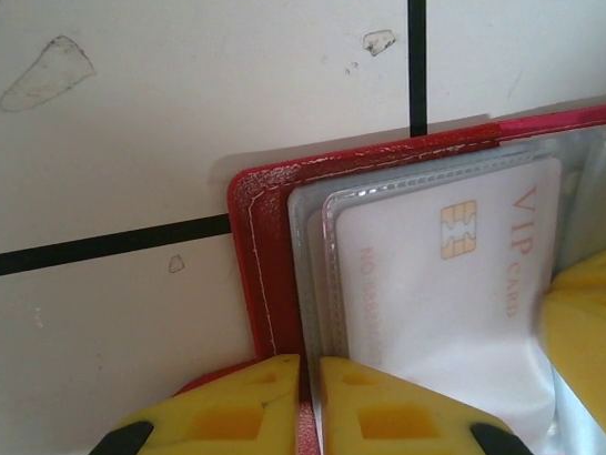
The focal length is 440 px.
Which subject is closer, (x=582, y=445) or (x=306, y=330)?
(x=306, y=330)

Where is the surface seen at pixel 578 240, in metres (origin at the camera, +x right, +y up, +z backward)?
(0.067, -0.003, -0.105)

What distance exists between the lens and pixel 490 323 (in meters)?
0.101

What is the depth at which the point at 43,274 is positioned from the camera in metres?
0.078

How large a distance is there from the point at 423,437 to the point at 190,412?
36 millimetres

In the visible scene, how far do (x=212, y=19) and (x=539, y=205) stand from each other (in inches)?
3.03

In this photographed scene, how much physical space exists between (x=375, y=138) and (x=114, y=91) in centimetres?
4.8

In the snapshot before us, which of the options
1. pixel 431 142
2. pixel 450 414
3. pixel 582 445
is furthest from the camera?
pixel 582 445

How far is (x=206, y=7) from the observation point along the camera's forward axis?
71 mm

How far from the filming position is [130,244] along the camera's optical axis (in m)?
0.080

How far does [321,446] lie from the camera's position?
99 millimetres

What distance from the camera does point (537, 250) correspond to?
0.323ft

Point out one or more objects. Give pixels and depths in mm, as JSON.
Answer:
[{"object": "pale whitish VIP card", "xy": [430, 281], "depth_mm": 91}]

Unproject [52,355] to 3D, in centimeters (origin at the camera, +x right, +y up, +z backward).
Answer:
(-4.7, -2.4, -8.3)

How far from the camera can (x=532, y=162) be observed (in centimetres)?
9.2

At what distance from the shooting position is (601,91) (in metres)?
0.098

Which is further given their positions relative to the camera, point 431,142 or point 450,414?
point 431,142

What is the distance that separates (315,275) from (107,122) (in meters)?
0.046
